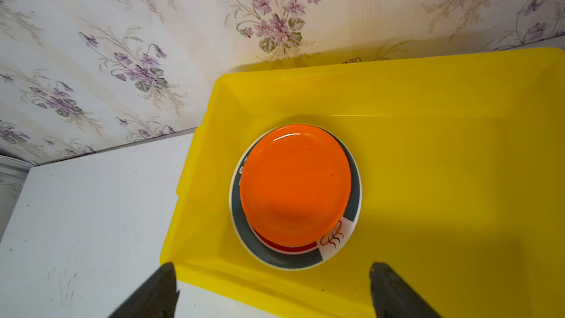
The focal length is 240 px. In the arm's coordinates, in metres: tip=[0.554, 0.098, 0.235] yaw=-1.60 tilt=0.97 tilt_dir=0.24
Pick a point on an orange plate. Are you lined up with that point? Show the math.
Orange plate: at (295, 189)
Spot straight below the gripper: (339, 266)
Gap right in the picture: about -0.046 m
Gap up in the picture: about 0.086 m
Picture right, in the arm's axes = (cos(yaw), sin(yaw)) = (cos(-1.60), sin(-1.60)) = (-0.029, -1.000)
Picture up, in the arm's axes = (-sin(yaw), cos(yaw)) = (1.000, -0.029)
Move = gap right * picture right + gap up * picture up = -0.046 * (-0.029, -1.000) + 0.086 * (1.000, -0.029) = (0.087, 0.044) m
New position = tip + move = (0.554, 0.098) + (0.087, 0.044) = (0.641, 0.142) m
Distance to move = sqrt(0.087^2 + 0.044^2) = 0.097 m
Lined up (within 0.02 m)? 0.097 >= 0.02, so no
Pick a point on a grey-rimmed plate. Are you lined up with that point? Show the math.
Grey-rimmed plate: at (352, 218)
Spot straight below the gripper: (339, 266)
Gap right in the picture: about 0.023 m
Gap up in the picture: about 0.047 m
Picture right, in the arm's axes = (cos(yaw), sin(yaw)) = (cos(-1.60), sin(-1.60)) = (-0.029, -1.000)
Picture up, in the arm's axes = (-sin(yaw), cos(yaw)) = (1.000, -0.029)
Move = gap right * picture right + gap up * picture up = 0.023 * (-0.029, -1.000) + 0.047 * (1.000, -0.029) = (0.046, -0.024) m
New position = tip + move = (0.554, 0.098) + (0.046, -0.024) = (0.600, 0.074) m
Distance to move = sqrt(0.046^2 + (-0.024)^2) = 0.052 m
Lined up (within 0.02 m)? 0.052 >= 0.02, so no
